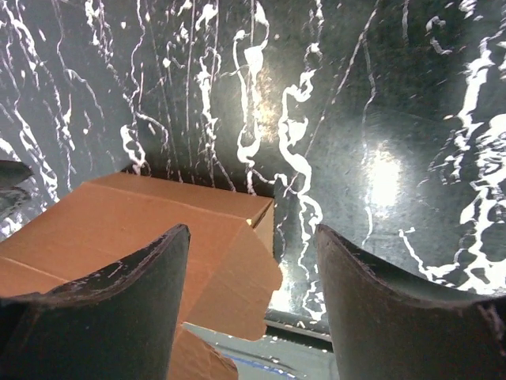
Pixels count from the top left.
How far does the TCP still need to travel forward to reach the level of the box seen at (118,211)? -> approximately 7.4 centimetres
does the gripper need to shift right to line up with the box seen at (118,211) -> no
